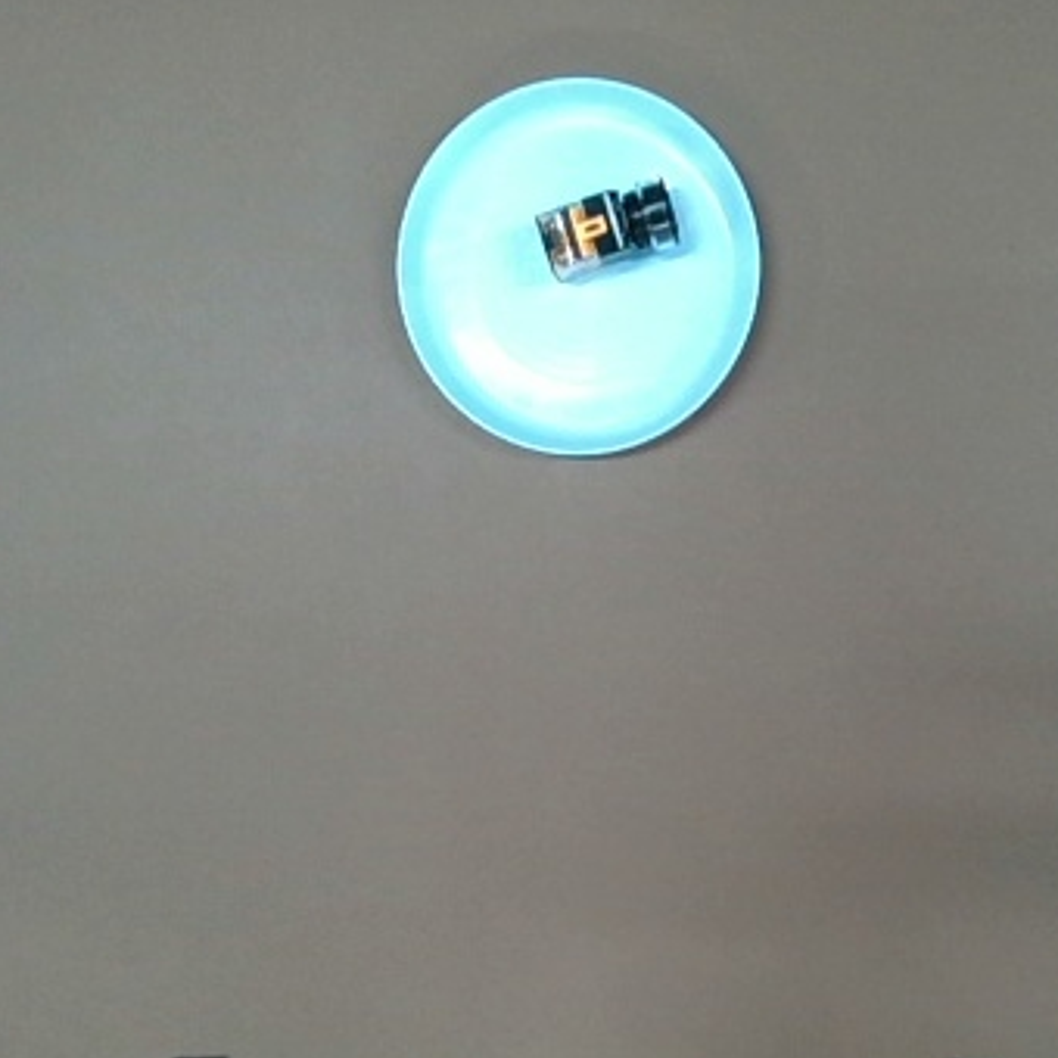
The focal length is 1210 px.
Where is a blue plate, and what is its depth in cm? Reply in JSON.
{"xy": [589, 365], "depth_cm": 63.1}
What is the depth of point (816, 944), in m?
0.675
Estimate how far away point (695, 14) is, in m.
0.606
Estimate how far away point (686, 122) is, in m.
0.599
